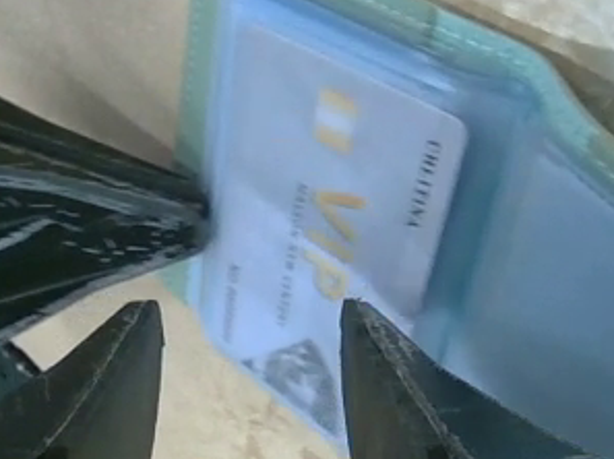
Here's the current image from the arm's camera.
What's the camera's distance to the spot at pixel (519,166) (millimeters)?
145 millimeters

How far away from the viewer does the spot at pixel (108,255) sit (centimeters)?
18.2 centimeters

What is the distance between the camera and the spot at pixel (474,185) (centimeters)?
14.8 centimeters

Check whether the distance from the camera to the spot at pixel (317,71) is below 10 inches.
Yes

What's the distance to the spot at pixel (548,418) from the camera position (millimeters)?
158 millimeters

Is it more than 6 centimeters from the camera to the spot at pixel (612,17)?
Yes

